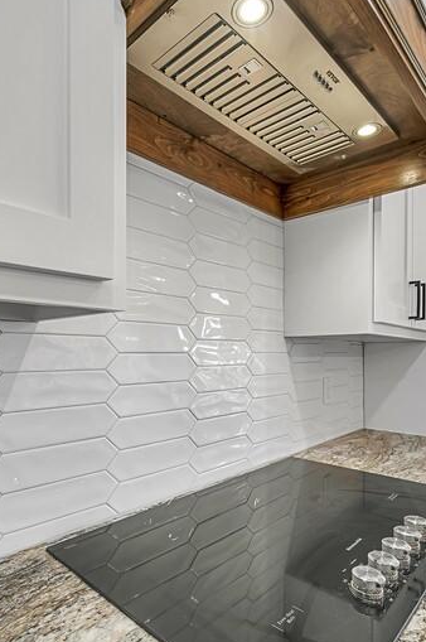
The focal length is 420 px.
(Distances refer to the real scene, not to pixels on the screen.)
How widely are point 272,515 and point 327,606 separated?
39cm

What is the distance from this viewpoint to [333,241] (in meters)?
1.49

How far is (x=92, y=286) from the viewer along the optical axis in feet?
1.86

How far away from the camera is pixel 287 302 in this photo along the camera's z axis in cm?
158

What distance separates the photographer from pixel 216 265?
1311 millimetres

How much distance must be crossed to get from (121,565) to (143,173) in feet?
2.95

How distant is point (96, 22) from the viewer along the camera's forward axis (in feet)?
1.95

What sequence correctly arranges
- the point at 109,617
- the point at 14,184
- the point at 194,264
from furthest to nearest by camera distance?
the point at 194,264, the point at 109,617, the point at 14,184

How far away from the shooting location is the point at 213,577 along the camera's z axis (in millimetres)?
726

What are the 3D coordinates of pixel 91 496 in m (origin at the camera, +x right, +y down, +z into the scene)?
(-0.28, 0.40, 0.90)

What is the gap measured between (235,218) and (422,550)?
1023mm

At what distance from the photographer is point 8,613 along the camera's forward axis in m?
0.59

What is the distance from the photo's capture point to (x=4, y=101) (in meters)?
0.48

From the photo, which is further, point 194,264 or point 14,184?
point 194,264

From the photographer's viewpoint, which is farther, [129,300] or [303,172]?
[303,172]

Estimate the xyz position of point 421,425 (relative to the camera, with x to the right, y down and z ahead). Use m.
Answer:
(0.94, 0.49, 1.96)

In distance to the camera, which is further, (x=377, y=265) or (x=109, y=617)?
(x=377, y=265)

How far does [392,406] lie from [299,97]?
152cm

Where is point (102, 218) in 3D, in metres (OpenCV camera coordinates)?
(-0.15, -0.13, 0.57)

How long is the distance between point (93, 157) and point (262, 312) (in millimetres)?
999

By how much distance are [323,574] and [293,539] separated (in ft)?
0.53

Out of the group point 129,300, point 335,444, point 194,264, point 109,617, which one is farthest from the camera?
point 335,444

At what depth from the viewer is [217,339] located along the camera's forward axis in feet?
4.22
